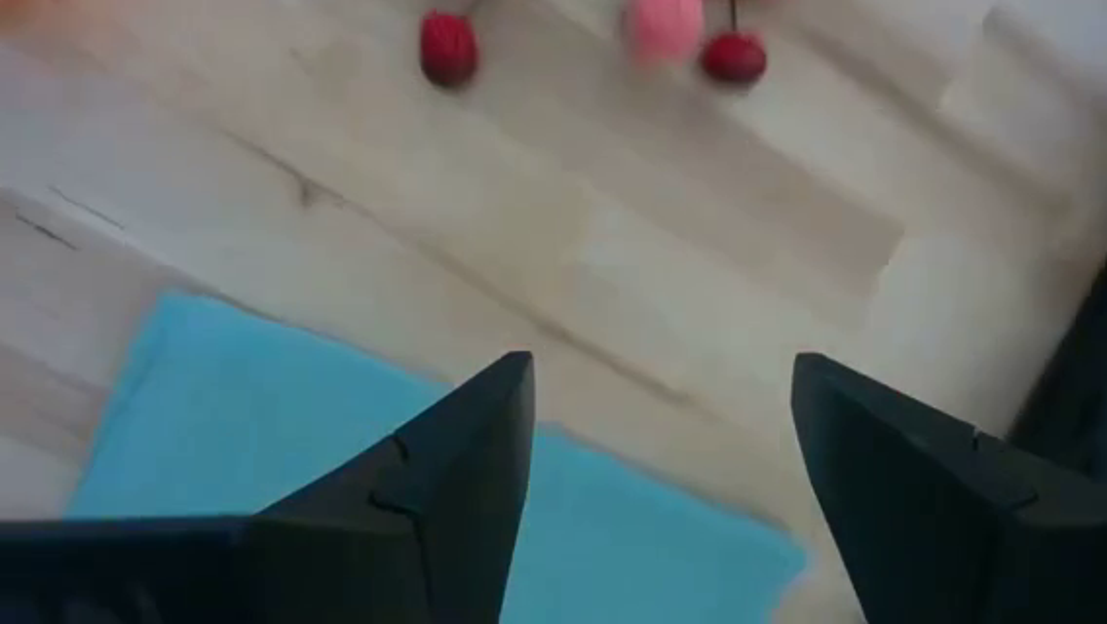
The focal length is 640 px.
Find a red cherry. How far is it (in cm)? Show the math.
Pixel: (449, 38)
Edges: (449, 14), (449, 86)
Apparent size = 86 - 14 = 72 px
True size ~ 2.1 cm
Distance from the camera = focal length * true size / apparent size = 640 * 2.1 / 72 = 18.7 cm
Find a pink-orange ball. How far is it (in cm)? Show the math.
Pixel: (665, 18)
Edges: (626, 15), (702, 15)
Apparent size = 702 - 626 = 76 px
True size ~ 2.4 cm
Distance from the camera = focal length * true size / apparent size = 640 * 2.4 / 76 = 20.2 cm
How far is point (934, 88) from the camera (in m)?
0.230
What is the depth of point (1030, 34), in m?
0.233
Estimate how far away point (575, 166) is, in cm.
21.4
